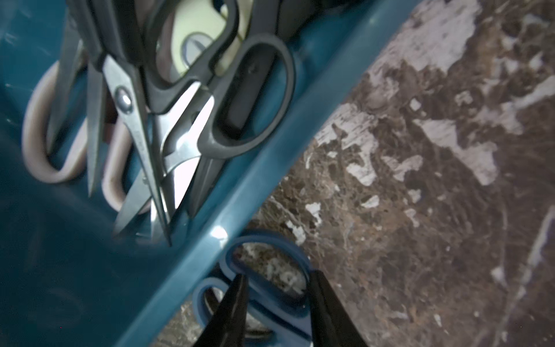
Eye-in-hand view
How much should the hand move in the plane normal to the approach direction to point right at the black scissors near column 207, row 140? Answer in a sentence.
To point right at the black scissors near column 207, row 140, I need to shift 1.1 inches left and 2.5 inches up.
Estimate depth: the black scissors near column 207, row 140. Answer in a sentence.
Seen from the camera, the black scissors near column 207, row 140 lie at a depth of 3.1 inches.
